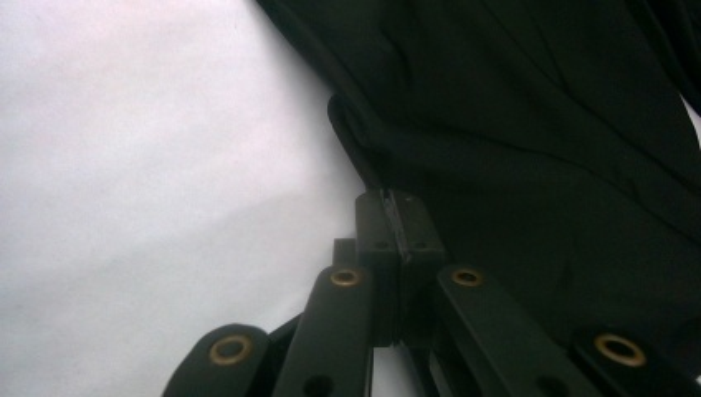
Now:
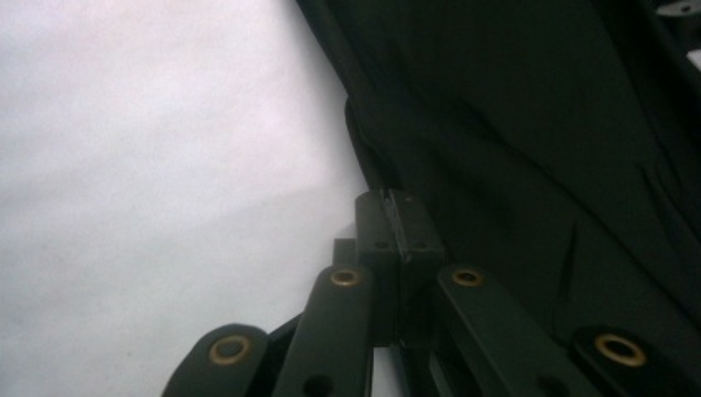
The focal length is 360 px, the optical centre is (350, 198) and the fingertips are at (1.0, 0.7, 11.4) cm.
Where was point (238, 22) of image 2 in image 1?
[224, 43]
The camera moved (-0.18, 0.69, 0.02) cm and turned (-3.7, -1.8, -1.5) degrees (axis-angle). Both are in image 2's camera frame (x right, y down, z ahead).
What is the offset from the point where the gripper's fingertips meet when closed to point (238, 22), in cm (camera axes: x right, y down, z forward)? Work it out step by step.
Same point in image 1: (224, 43)
Lens distortion: small
Corrected for the turn = (224, 43) rotated by (3.7, 1.8, 1.5) degrees = (237, 13)
Shift in y = 13 - 22 = -9 px, too small to triangulate
Estimated depth ~ 12.6 cm
Right of the camera = (x - centre x) * depth / focal length = (238 - 350) * 12.6 / 360 = -3.9 cm
Down from the camera = (y - centre y) * depth / focal length = (22 - 198) * 12.6 / 360 = -6.2 cm
Offset = (right, down, depth) - fingertips = (-3.9, -6.2, 12.6) - (1.0, 0.7, 11.4) = (-4.9, -6.9, 1.2) cm
Is that point where the fingertips would close? no
